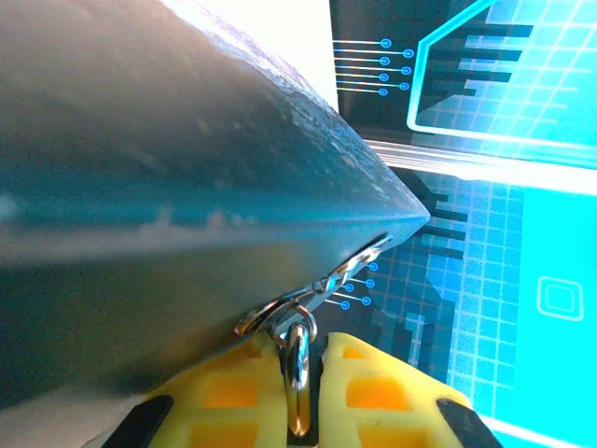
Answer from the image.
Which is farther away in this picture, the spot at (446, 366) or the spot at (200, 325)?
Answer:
the spot at (446, 366)
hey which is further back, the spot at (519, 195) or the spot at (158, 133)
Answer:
the spot at (519, 195)
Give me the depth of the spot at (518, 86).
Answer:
about 61.7 centimeters
